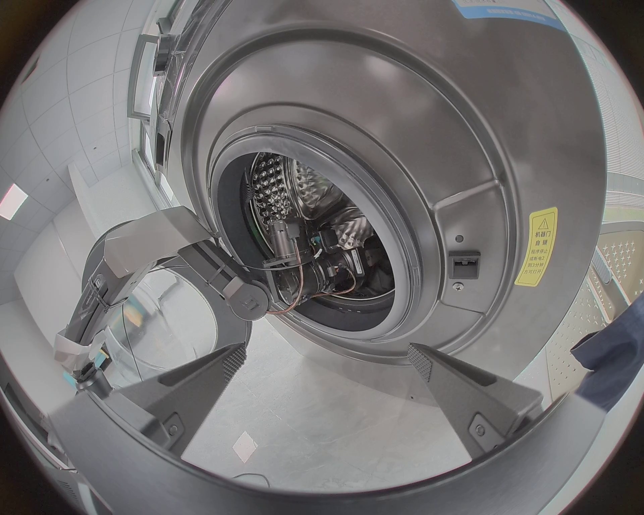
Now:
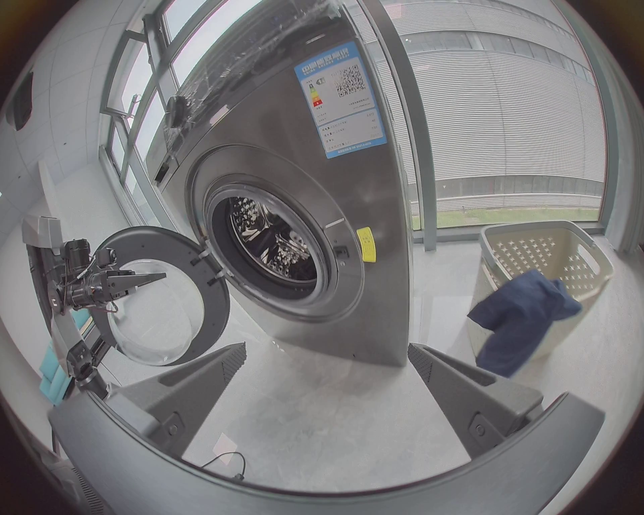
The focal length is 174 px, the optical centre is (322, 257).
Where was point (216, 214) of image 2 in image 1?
[224, 198]
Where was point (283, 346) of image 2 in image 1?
[316, 370]
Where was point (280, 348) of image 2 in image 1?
[312, 371]
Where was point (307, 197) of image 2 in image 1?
[403, 121]
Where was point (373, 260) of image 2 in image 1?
[534, 282]
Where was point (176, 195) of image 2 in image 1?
[178, 178]
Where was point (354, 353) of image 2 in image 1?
[411, 394]
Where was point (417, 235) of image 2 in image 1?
hidden
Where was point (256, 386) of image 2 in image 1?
[280, 414]
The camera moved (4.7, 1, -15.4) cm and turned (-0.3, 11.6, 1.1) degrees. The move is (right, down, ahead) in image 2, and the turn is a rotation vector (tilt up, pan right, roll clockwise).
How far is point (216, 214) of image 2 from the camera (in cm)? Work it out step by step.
In image 1: (224, 198)
Lens distortion: too large to triangulate
Estimated depth ~ 35.6 cm
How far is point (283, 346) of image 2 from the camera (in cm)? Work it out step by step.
In image 1: (316, 370)
Lens distortion: too large to triangulate
Estimated depth ~ 68.9 cm
